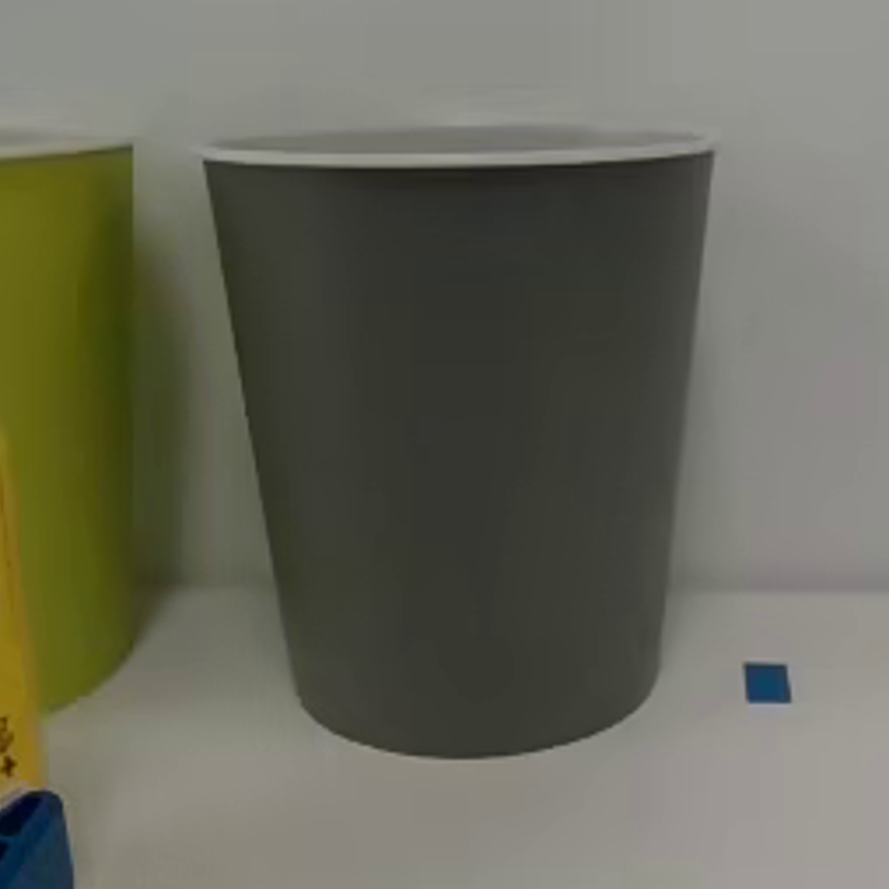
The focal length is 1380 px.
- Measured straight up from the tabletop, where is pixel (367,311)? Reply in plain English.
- Pixel (367,311) is 17.9 cm above the tabletop.
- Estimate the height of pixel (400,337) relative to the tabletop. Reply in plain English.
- Measured up from the tabletop, pixel (400,337) is at 17.0 cm.
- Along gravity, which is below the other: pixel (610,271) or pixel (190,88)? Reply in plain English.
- The one that's lower is pixel (610,271).
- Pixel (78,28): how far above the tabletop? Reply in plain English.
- Pixel (78,28) is 27.5 cm above the tabletop.
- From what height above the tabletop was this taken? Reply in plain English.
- The lens's height over the tabletop is 26.6 cm.
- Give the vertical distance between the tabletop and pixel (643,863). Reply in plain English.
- Relative to the tabletop, the height of pixel (643,863) is 0.0 cm.
